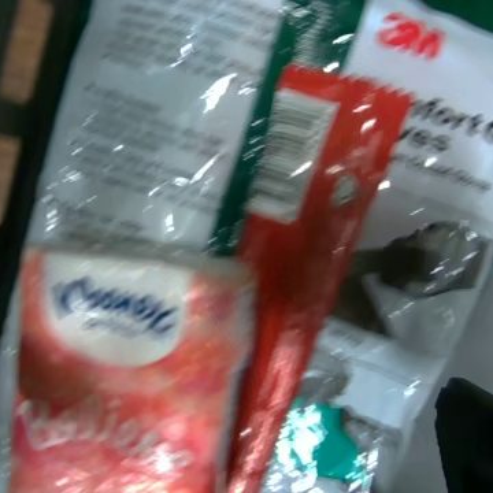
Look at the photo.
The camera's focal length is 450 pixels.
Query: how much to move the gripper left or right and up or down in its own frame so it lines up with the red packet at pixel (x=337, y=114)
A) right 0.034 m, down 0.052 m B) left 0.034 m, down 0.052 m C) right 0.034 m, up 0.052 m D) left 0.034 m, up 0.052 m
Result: C)
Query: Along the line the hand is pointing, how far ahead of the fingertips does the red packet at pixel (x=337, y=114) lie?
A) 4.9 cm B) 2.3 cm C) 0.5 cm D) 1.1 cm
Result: A)
